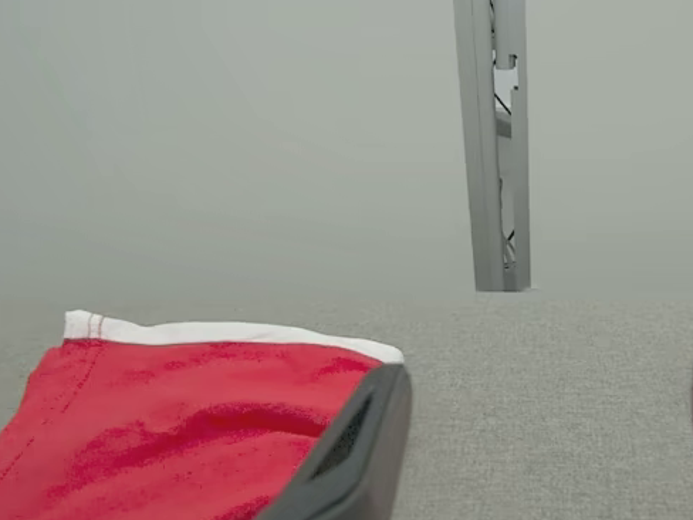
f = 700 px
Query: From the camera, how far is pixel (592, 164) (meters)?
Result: Around 0.750 meters.
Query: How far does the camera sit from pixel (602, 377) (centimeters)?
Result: 36.5 centimeters or so.
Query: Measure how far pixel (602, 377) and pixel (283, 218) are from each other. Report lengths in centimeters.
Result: That's roughly 55.5 centimeters.
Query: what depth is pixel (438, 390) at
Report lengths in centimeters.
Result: Depth: 37.6 centimeters.
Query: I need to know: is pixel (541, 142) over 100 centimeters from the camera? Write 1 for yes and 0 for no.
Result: 0
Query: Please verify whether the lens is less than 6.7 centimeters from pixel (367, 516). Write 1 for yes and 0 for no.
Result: 0
